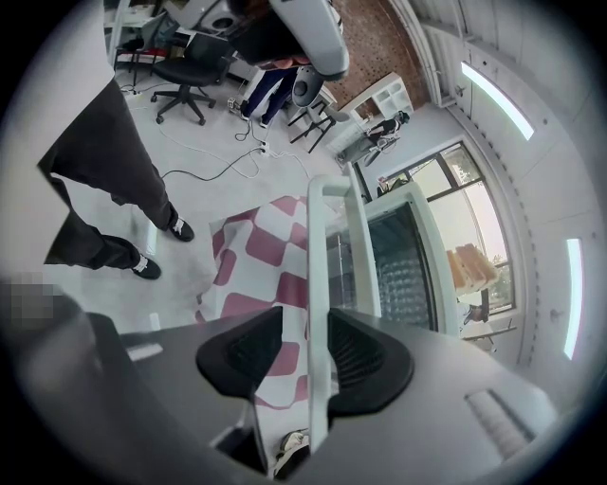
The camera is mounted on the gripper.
Operator: Is the surface at (256, 189) or is the handle @ (319, 283) the farther one from the camera?
A: the handle @ (319, 283)
B: the surface at (256, 189)
Robot: B
Operator: What is the depth value of the surface at (388, 155)?
A: 9.0 ft
B: 19.3 ft
Robot: A
Operator: What is the depth value of the surface at (229, 271)?
A: 0.7 ft
B: 0.3 ft
Robot: A
